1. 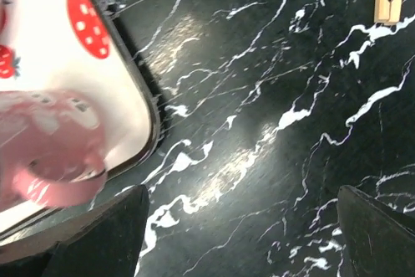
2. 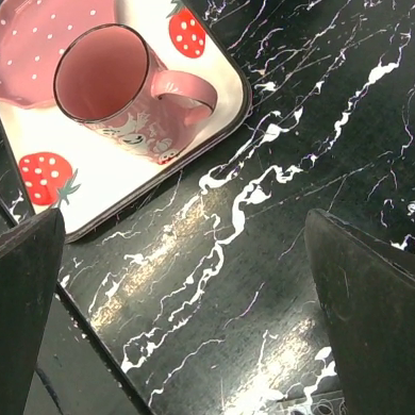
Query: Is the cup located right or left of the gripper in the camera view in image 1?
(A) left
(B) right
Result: A
